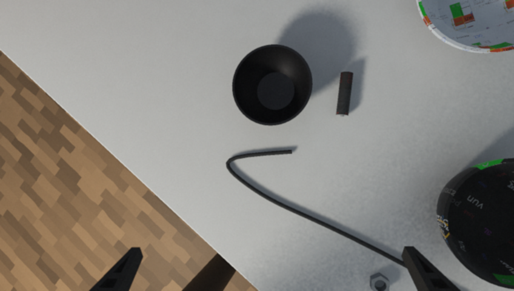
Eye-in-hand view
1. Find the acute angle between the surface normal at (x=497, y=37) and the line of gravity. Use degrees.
About 45°.
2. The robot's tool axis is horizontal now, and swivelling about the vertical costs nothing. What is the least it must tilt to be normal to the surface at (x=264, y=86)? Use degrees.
About 90°.
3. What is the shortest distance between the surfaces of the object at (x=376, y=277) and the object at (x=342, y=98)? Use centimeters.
About 18.6 cm.
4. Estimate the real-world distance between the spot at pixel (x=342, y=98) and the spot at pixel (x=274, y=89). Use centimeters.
About 8.3 cm.
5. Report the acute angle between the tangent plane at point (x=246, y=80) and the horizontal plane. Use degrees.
About 57°.
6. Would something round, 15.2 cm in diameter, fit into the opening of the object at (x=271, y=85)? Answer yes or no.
No.
